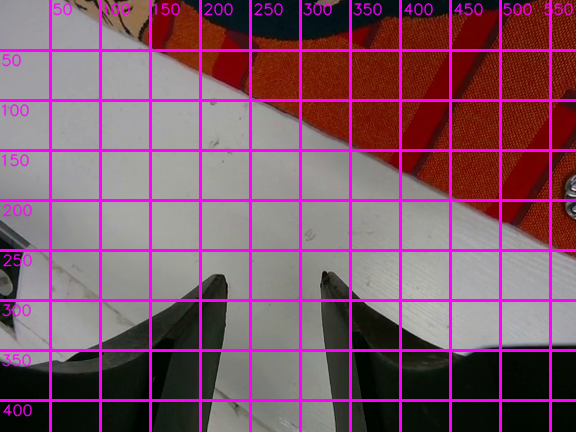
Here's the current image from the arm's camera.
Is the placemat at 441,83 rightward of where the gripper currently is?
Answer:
Yes
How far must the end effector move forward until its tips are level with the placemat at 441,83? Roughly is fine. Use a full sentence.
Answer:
In the gripper's forward direction, the gap from the tips to the placemat at 441,83 measures 9 cm.
